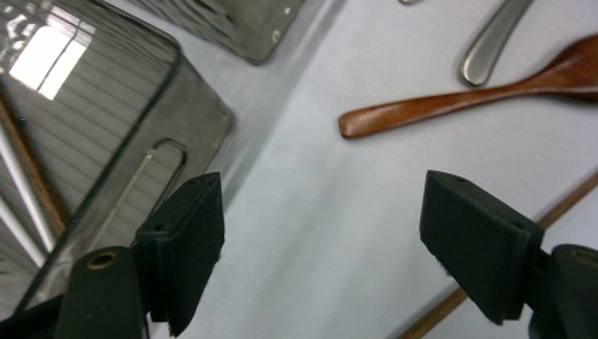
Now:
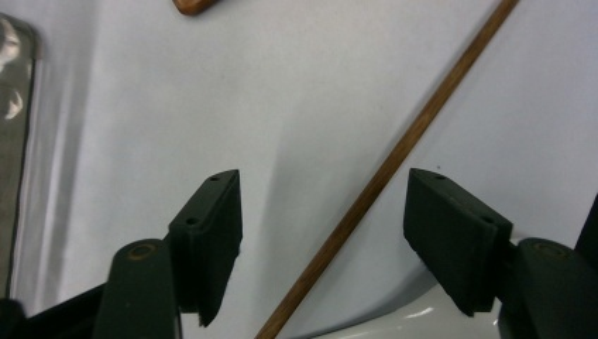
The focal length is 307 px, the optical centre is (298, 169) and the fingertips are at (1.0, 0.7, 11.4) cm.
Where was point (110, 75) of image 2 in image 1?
[274, 159]
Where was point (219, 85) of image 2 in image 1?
[352, 190]
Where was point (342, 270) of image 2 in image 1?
out of view
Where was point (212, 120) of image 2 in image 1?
[339, 213]
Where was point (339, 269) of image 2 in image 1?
out of view
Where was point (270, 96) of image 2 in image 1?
[387, 209]
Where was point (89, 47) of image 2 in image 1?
[266, 136]
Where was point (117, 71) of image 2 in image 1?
[280, 158]
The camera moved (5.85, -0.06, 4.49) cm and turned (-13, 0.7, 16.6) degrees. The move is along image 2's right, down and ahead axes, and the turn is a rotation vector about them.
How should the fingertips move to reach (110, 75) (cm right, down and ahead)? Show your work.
Same point in image 1: (274, 159)
Lens distortion: small
Without the rotation = (274, 159) rotated by (13, -0.7, -16.6) degrees = (257, 97)
Shift in x = 257 − 110 = 147 px
Pixels from centre = 257 − 298 = -41 px
Depth = (focal length × move right − pixels from centre × move ahead) ÷ shift = (307 × 5.85 − (-41) × 4.49) ÷ 147 = (1795.95 − (-184.09)) ÷ 147 = 1980.04 ÷ 147 = 13.5 cm
Right of the camera = (x − centre x) × depth ÷ focal length = (110 − 298) × 13.5 ÷ 307 = -8.3 cm
Down from the camera = (y − centre y) × depth ÷ focal length = (75 − 169) × 13.5 ÷ 307 = -4.1 cm
From the fingertips = (right, down, depth) − fingertips = (-8.3, -4.1, 13.5) − (1.0, 0.7, 11.4) = (-9.3, -4.8, 2.1) cm
Between the fingers? no
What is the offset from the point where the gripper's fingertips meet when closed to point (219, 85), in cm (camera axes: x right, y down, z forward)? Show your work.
Same point in image 1: (352, 190)
Lens distortion: small
Without the rotation = (352, 190) rotated by (13, -0.7, -16.6) degrees = (343, 105)
Shift in x = 343 − 219 = 124 px
Pixels from centre = 343 − 298 = 45 px
Depth = (focal length × move right − pixels from centre × move ahead) ÷ shift = (307 × 5.85 − 45 × 4.49) ÷ 124 = (1795.95 − 202.05) ÷ 124 = 1593.9 ÷ 124 = 12.9 cm
Right of the camera = (x − centre x) × depth ÷ focal length = (219 − 298) × 12.9 ÷ 307 = -3.3 cm
Down from the camera = (y − centre y) × depth ÷ focal length = (85 − 169) × 12.9 ÷ 307 = -3.5 cm
From the fingertips = (right, down, depth) − fingertips = (-3.3, -3.5, 12.9) − (1.0, 0.7, 11.4) = (-4.3, -4.2, 1.5) cm
Between the fingers? no
